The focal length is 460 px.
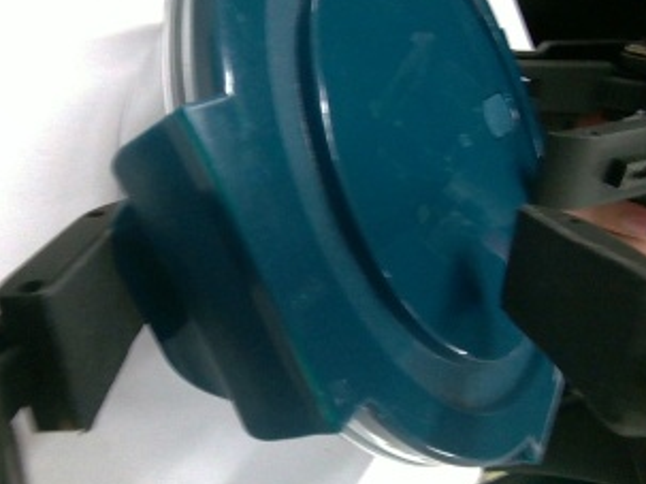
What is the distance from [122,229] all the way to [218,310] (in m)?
0.03

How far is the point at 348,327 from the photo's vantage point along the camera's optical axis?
68 mm

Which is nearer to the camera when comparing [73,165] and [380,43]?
[380,43]

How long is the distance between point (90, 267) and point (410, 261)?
5.4 cm

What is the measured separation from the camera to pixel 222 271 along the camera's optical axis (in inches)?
2.41

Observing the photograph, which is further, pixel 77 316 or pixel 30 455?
pixel 30 455

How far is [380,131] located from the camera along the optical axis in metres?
0.09

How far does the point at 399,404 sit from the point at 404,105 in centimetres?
5.7

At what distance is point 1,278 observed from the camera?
9.6 cm

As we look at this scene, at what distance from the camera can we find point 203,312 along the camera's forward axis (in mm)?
66

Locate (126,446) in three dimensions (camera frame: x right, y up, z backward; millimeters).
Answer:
(-47, -50, -109)

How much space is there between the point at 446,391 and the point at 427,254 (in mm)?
25

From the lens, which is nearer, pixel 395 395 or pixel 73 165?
pixel 395 395

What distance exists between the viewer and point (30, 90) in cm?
10.9

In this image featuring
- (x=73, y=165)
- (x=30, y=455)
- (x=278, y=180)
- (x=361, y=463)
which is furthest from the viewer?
(x=361, y=463)

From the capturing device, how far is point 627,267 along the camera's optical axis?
0.236 ft

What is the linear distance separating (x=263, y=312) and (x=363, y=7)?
0.216 feet

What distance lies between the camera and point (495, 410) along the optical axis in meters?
0.09

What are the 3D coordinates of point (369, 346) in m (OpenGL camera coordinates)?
(0.007, -0.016, -0.071)

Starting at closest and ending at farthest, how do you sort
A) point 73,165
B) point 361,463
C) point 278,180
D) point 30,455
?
point 278,180
point 30,455
point 73,165
point 361,463

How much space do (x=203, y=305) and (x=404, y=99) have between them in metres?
0.06

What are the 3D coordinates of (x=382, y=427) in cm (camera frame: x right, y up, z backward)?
(0.9, -2.8, -6.9)

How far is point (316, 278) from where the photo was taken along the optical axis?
0.214 ft
